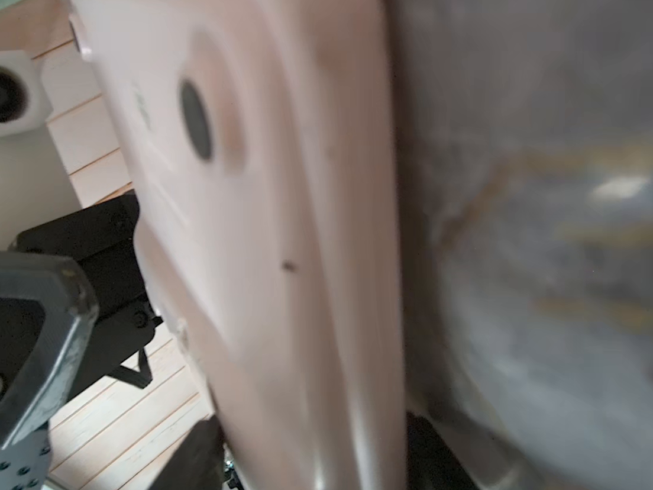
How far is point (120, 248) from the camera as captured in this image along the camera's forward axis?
170 mm

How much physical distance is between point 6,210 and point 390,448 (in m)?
0.172

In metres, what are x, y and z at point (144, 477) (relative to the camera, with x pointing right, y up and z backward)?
(-0.368, -0.431, -0.826)

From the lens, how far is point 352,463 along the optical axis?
0.231 feet

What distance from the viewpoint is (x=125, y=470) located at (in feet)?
2.600

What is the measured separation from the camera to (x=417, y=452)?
0.268 feet

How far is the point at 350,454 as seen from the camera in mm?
70

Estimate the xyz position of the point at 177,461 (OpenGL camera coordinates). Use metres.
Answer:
(-0.029, -0.038, -0.079)

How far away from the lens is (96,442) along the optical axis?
0.726 metres

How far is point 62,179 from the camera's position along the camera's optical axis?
169mm

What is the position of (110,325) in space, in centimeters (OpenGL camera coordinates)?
(-9.2, -3.1, -17.0)

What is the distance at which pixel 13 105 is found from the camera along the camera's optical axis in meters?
0.156

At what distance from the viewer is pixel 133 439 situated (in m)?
0.767
